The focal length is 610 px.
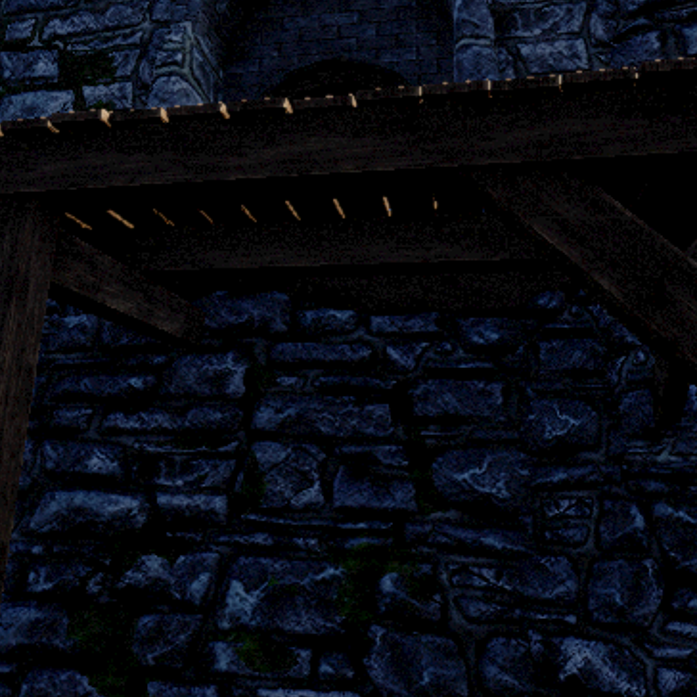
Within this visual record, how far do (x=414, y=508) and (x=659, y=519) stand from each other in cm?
171

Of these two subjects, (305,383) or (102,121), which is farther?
(305,383)

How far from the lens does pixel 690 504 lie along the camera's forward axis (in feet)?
14.3

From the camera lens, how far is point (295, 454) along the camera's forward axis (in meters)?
4.98

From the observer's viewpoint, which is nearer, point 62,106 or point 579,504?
point 579,504

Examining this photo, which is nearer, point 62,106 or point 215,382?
point 215,382

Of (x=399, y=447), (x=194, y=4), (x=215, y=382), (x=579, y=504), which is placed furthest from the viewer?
(x=194, y=4)

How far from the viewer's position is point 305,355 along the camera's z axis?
5.23 m

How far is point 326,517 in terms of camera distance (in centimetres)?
482

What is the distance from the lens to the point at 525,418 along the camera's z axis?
4873mm

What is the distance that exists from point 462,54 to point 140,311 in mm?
3854

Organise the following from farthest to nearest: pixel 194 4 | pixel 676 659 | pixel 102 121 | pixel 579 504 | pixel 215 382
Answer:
pixel 194 4, pixel 215 382, pixel 579 504, pixel 676 659, pixel 102 121

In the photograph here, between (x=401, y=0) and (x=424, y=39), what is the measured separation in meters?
0.62

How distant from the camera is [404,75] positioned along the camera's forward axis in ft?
22.3

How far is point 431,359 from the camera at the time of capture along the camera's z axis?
201 inches

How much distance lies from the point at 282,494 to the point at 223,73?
17.0 feet

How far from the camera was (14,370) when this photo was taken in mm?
3054

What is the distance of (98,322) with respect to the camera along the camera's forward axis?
18.9 ft

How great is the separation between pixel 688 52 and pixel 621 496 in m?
3.95

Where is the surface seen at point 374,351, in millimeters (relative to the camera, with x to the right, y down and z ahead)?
(217, 17, 5206)

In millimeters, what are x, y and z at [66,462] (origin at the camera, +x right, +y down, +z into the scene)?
(-2393, 955, 5266)

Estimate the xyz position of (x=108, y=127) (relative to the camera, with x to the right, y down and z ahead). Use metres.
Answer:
(-1.22, -1.13, 3.05)

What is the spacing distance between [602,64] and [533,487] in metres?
3.97
